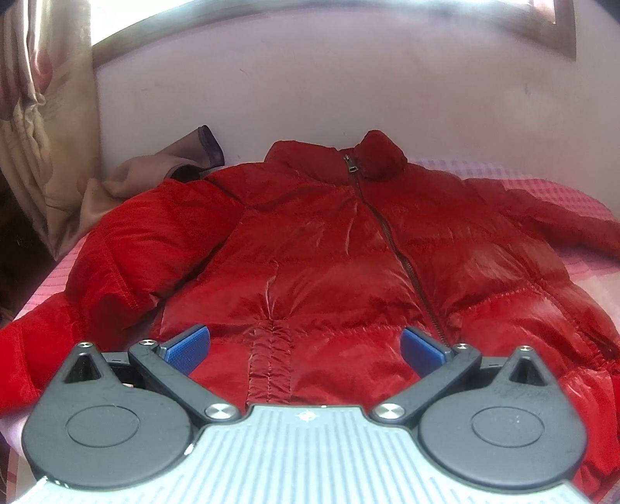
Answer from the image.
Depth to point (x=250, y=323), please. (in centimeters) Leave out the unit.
22.5
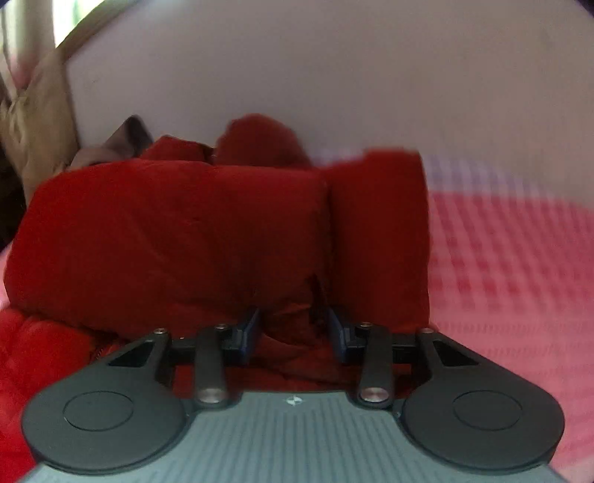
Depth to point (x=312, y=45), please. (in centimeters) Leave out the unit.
28.4
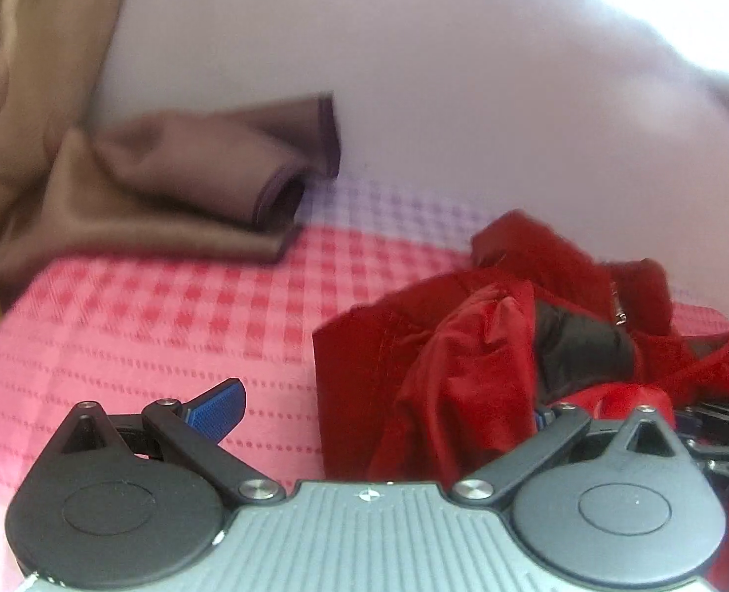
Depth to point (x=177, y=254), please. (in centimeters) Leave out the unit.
26.4
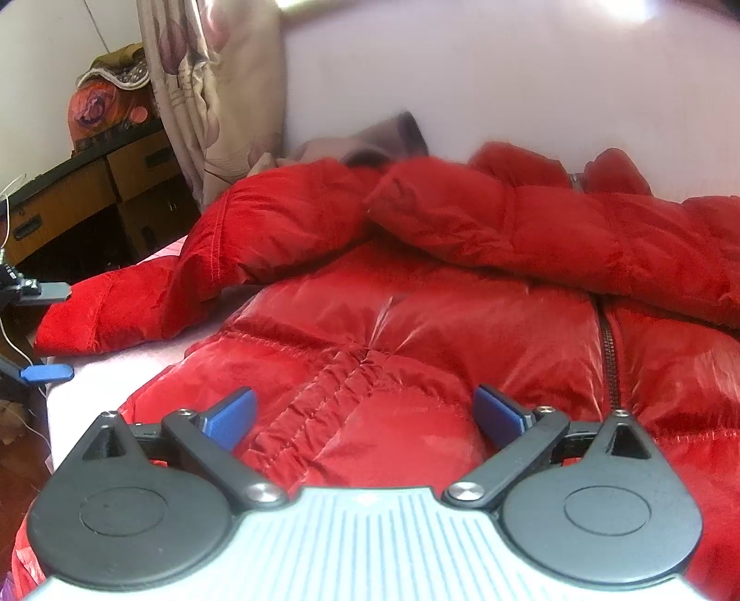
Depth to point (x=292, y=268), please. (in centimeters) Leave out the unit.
25.9
